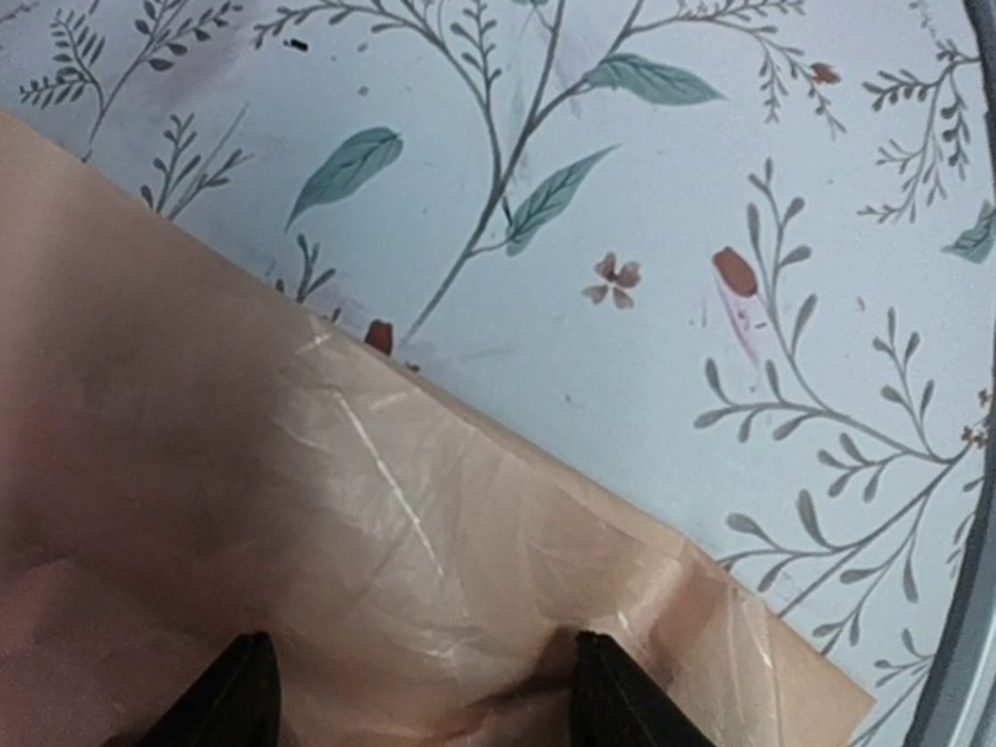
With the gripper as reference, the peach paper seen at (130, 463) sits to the left.
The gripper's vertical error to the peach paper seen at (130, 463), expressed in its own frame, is 1.3 in up.
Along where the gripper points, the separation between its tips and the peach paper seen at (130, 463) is 0.5 in.
